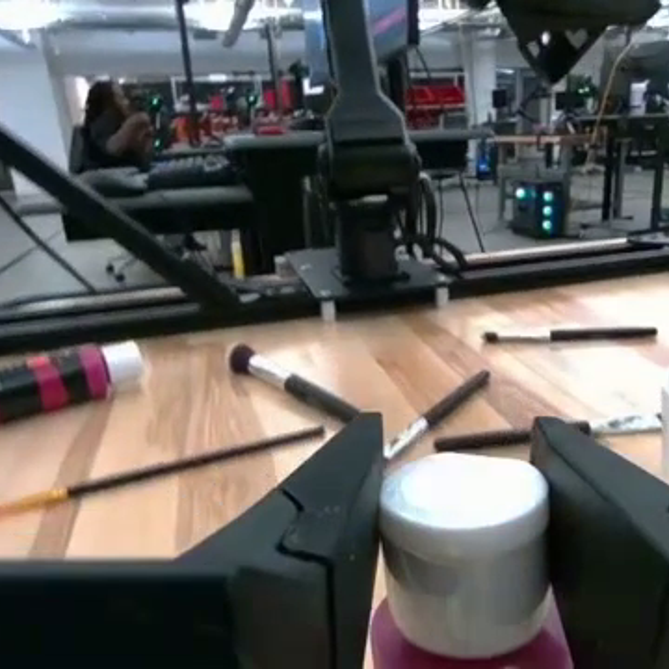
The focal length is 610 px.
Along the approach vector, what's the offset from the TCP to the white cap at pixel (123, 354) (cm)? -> 27.3 cm
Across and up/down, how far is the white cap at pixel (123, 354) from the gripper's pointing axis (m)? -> 0.195 m left, 0.094 m down
